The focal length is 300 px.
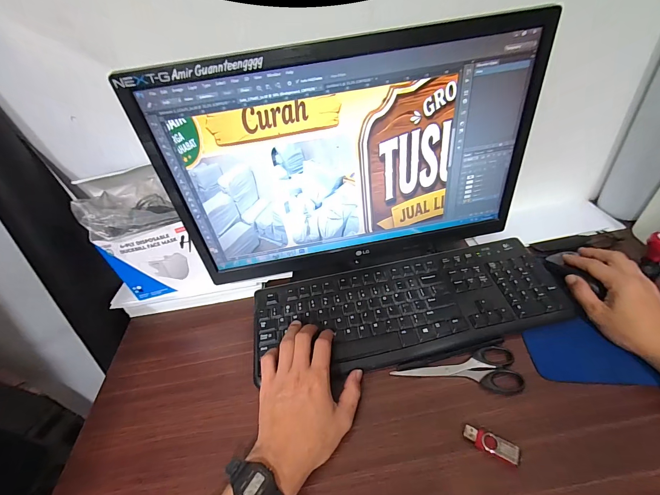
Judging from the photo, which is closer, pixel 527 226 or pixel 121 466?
pixel 121 466

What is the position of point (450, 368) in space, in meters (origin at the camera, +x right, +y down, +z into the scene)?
(0.153, 0.152, 0.378)

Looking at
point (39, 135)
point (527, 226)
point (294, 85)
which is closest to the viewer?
point (294, 85)

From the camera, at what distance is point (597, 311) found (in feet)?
1.24

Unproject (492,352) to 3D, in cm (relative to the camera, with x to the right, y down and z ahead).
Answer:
(20.9, 13.4, 38.2)

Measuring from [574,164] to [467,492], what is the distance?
56.8 cm

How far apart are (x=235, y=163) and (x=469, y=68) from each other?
0.27 m

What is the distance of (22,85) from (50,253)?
0.22m

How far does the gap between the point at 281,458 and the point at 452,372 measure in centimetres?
22.1

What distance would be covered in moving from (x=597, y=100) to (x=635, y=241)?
248 mm

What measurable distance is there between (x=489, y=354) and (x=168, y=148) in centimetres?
45.1

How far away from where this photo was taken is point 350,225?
409 mm

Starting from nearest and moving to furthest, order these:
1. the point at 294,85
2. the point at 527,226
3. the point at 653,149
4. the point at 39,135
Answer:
the point at 294,85
the point at 39,135
the point at 653,149
the point at 527,226

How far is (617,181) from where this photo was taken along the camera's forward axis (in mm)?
531

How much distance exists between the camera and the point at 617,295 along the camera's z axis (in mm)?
363

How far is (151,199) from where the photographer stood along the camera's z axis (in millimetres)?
426

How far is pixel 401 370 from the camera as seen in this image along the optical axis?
0.39 meters

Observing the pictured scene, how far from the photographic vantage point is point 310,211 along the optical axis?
389 mm

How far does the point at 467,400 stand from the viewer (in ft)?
1.15

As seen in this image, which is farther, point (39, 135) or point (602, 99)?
point (602, 99)

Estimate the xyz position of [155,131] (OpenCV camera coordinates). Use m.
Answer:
(-0.178, -0.120, 0.309)

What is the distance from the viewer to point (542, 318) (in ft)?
1.30

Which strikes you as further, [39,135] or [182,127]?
[39,135]
